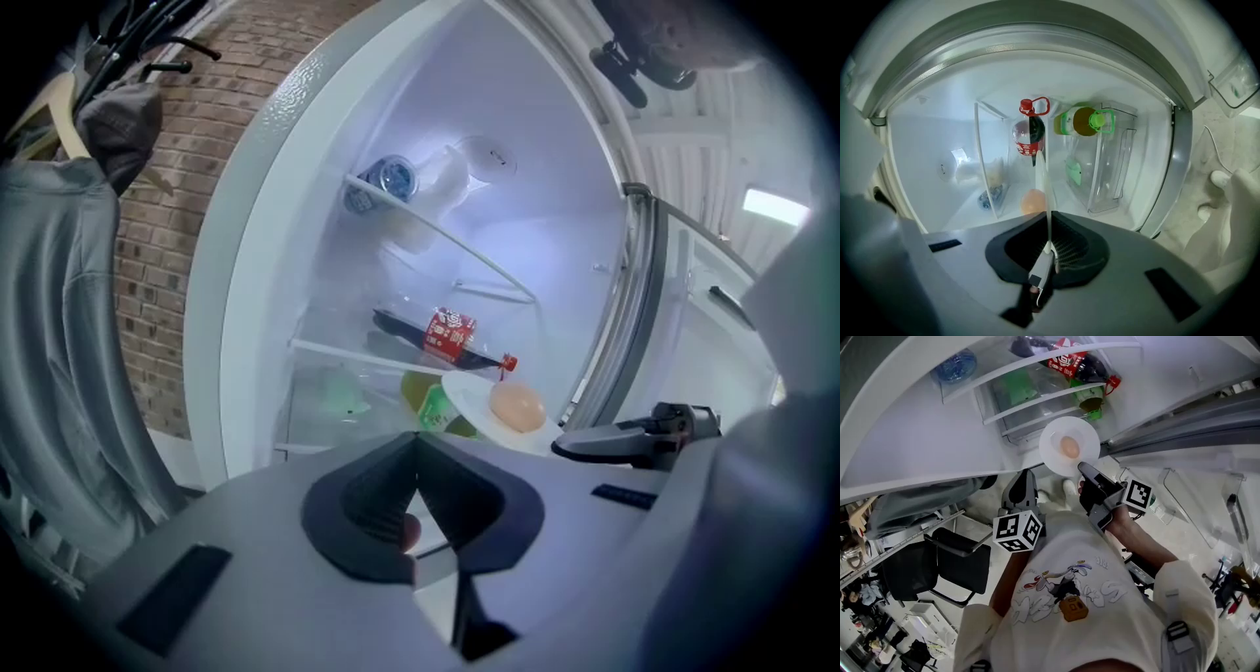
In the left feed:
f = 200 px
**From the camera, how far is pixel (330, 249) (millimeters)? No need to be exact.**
430 millimeters

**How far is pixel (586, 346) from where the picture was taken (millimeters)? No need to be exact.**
283 millimeters

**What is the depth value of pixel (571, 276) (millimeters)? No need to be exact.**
325 millimeters

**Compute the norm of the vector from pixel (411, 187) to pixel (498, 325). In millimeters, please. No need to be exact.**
346 millimeters

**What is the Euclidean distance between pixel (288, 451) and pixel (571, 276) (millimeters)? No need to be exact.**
577 millimeters

